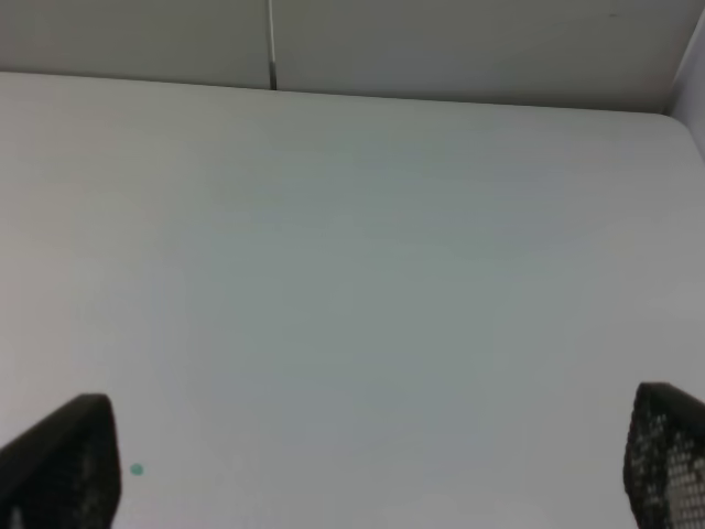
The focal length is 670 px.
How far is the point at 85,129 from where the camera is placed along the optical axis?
60.6 cm

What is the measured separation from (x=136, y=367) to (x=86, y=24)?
1.300ft

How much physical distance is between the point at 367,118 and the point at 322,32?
0.102 meters

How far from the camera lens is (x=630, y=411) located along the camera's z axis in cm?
42.8

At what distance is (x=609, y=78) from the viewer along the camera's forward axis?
695mm

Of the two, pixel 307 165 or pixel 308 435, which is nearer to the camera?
pixel 308 435

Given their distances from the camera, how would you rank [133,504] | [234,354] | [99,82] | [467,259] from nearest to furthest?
[133,504]
[234,354]
[467,259]
[99,82]

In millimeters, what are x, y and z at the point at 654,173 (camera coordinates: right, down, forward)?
(267, -82, 603)

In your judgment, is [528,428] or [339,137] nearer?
[528,428]

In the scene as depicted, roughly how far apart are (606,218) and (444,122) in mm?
177

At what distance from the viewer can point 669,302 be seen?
49.8 cm

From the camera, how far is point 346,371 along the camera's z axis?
1.444ft

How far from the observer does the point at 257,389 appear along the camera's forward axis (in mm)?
428

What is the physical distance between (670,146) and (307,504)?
476 millimetres

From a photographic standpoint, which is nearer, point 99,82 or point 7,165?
point 7,165

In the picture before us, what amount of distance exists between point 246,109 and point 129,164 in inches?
4.98

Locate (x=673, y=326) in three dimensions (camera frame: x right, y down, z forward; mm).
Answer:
(226, 43, 482)

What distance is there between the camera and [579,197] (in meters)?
0.574

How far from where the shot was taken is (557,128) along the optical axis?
0.642 m

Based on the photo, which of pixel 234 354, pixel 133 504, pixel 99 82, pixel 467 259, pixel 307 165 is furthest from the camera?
pixel 99 82

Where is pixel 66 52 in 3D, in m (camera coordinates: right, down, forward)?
(-0.291, -0.216, 0.684)

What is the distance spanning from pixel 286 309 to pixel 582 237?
0.245 metres

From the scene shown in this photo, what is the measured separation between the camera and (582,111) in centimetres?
66.3
